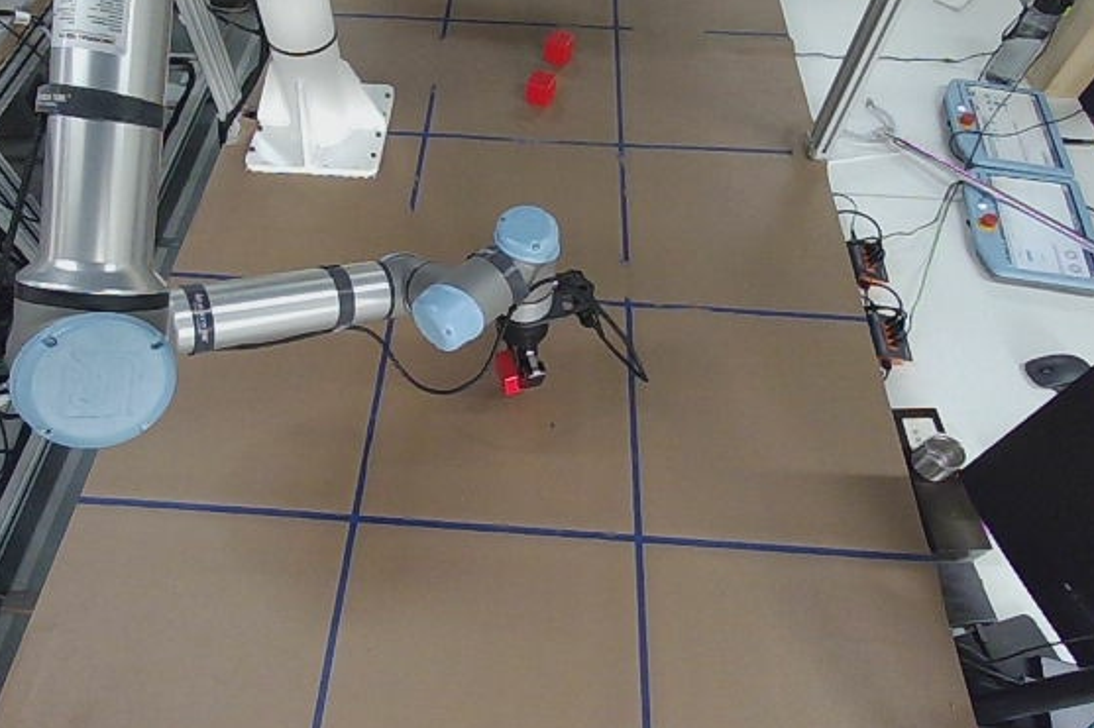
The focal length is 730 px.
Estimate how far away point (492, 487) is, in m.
1.049
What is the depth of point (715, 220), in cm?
135.2
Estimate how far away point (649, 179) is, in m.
1.409
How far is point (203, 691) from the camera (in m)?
0.896
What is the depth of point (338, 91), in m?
1.370
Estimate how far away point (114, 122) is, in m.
0.566
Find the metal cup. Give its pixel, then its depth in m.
(933, 460), 1.084 m
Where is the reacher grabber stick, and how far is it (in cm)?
(890, 132), 164.8 cm
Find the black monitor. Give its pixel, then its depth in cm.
(1049, 497), 85.9 cm
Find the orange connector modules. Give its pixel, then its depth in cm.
(886, 324), 128.9 cm
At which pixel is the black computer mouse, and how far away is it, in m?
(1055, 371), 1.259 m
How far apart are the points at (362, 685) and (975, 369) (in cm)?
114.5
